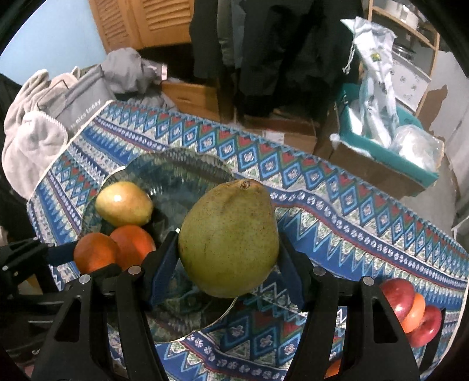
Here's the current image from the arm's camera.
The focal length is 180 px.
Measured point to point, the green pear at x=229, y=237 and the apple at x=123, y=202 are 0.173 m apart.
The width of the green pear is 0.057 m.
